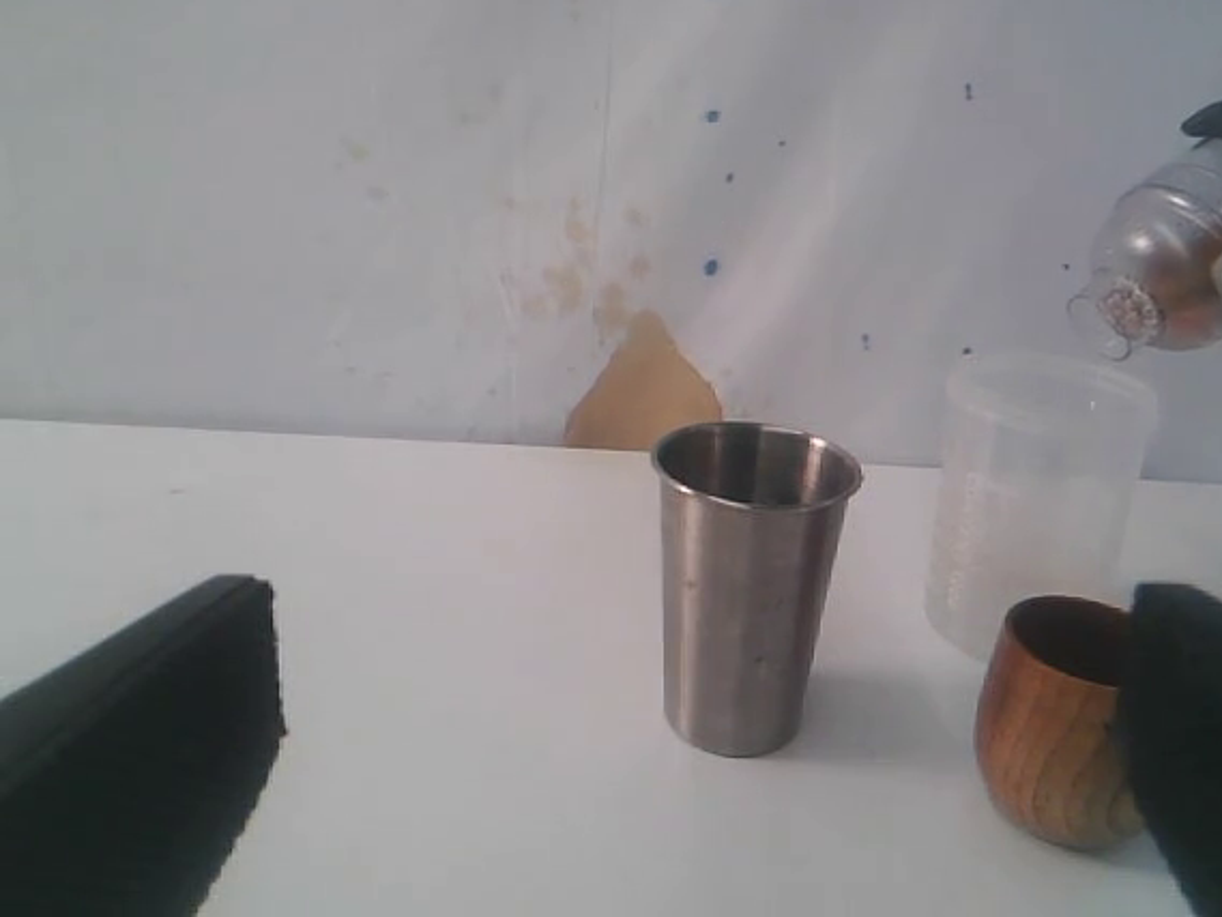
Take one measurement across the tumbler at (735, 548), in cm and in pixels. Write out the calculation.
Real span: about 14.0 cm
Edges: (687, 740), (767, 426)
Apparent span = sqrt((767 - 687)^2 + (740 - 426)^2) = 324 px
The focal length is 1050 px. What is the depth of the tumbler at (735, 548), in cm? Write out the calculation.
Distance from the camera = focal length * real span / apparent span = 1050 * 14.0 / 324 = 45.4 cm
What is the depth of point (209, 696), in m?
0.103
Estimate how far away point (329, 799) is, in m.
0.409
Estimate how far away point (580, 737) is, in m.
0.454
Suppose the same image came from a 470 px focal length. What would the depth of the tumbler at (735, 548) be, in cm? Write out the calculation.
Distance from the camera = focal length * real span / apparent span = 470 * 14.0 / 324 = 20.3 cm
